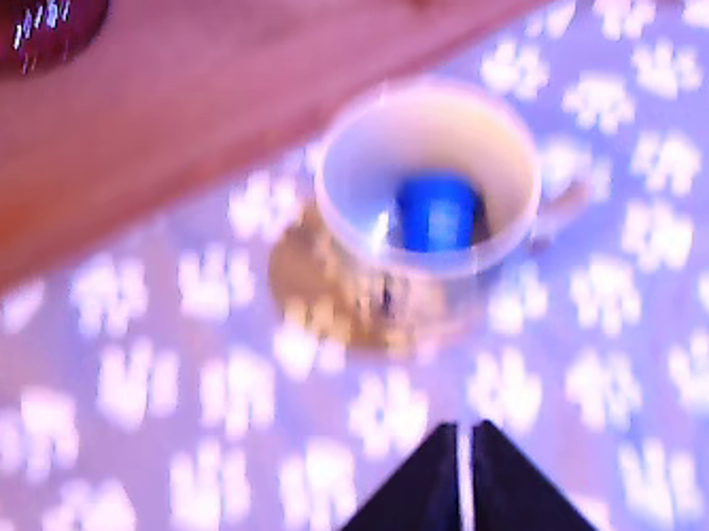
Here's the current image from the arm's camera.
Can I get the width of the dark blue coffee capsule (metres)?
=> I'd say 0.032 m.
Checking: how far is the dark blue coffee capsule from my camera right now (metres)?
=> 0.360 m from the camera.
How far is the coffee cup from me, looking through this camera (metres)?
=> Looks like 0.359 m.
